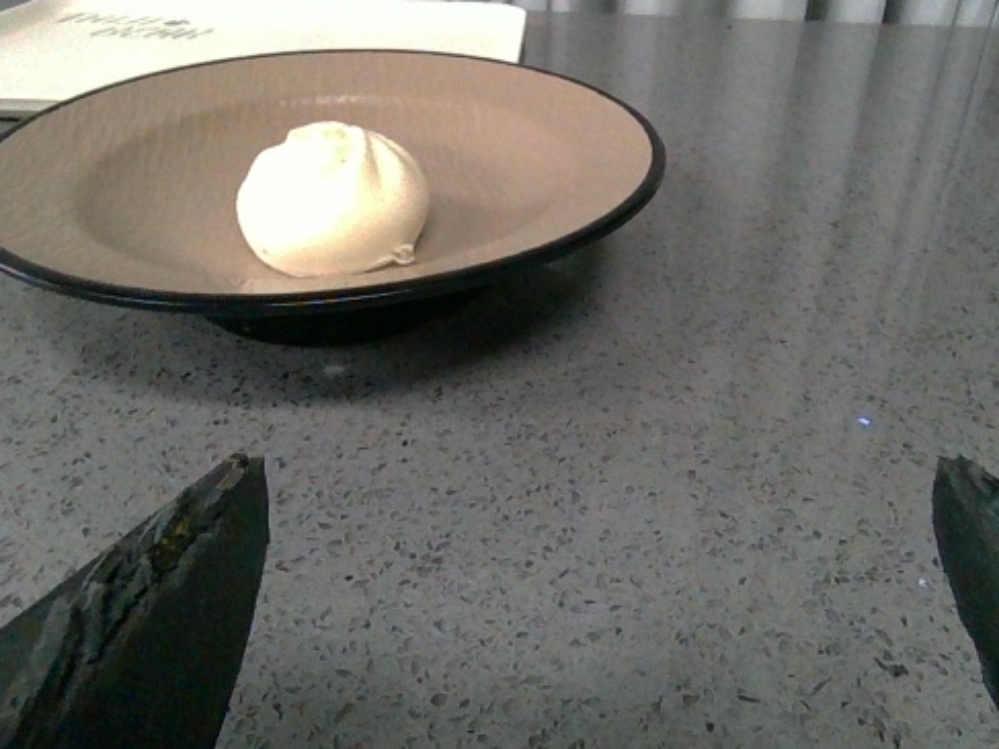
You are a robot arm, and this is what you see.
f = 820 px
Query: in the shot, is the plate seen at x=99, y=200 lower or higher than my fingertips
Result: higher
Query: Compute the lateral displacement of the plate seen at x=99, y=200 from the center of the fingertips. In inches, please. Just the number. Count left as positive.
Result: 6
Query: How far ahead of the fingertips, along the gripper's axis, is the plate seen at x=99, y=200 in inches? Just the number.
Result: 7
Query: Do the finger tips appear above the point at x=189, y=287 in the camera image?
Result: no
